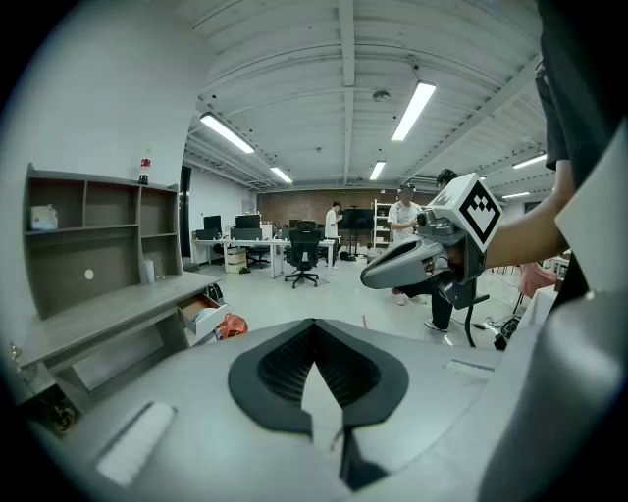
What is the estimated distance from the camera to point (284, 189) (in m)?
5.334

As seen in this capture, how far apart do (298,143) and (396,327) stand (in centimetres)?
370.8

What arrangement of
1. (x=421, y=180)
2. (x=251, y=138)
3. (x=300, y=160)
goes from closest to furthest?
(x=251, y=138) → (x=300, y=160) → (x=421, y=180)

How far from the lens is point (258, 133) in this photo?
94.29 inches

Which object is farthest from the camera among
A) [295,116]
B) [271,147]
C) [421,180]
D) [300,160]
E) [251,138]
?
[421,180]

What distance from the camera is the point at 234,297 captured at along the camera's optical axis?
2019 mm

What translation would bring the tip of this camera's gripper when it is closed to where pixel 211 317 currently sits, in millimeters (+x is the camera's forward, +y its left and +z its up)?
(492, 508, -286)

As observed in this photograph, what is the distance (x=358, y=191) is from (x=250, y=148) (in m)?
3.922

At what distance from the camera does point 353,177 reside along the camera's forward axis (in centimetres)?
471.3

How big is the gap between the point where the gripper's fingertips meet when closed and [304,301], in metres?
2.050

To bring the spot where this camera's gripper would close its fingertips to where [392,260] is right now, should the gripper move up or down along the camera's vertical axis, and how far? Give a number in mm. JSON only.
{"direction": "up", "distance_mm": 37}

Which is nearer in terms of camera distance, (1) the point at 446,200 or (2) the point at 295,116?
(1) the point at 446,200

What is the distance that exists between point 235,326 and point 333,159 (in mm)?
4109

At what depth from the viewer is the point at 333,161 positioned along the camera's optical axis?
3.701m

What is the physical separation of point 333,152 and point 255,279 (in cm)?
342.2

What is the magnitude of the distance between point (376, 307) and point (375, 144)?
10.657 ft

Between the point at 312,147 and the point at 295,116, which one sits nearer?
the point at 295,116

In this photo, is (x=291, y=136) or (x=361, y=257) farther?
(x=361, y=257)

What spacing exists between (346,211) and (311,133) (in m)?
2.927

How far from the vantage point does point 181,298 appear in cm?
53.0

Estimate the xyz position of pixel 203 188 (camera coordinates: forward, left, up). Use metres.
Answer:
(3.466, 3.115, 1.682)

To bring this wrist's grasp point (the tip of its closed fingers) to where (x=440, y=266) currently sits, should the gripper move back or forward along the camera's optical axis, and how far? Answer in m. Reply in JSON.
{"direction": "forward", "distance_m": 0.042}

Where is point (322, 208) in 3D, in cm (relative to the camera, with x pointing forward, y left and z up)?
(529.7, -31.1, 145.4)

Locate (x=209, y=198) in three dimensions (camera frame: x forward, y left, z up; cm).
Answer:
(371.5, 306.1, 145.8)

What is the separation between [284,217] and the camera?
5.521 m

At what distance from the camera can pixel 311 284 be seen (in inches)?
104.76

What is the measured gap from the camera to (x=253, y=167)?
3930mm
